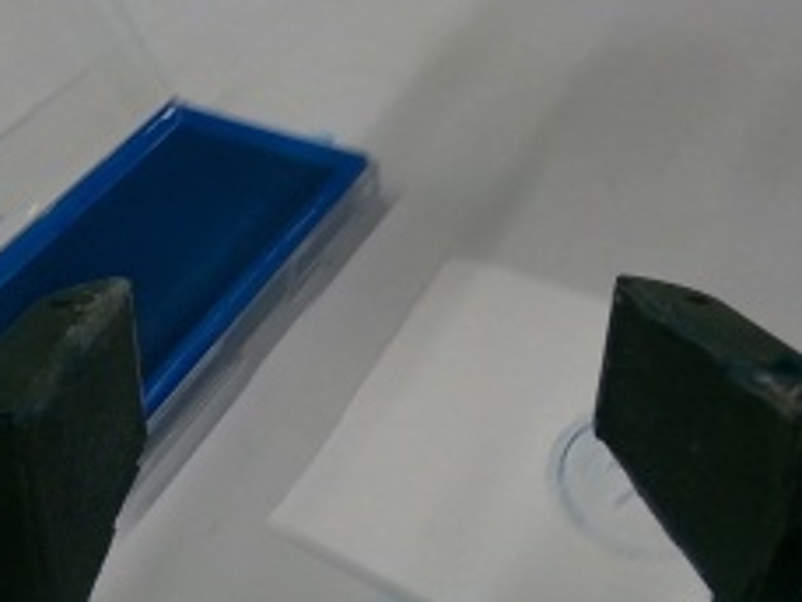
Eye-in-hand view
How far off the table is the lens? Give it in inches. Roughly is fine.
7 in

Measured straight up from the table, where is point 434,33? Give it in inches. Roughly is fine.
0 in

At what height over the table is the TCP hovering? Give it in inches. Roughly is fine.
3 in

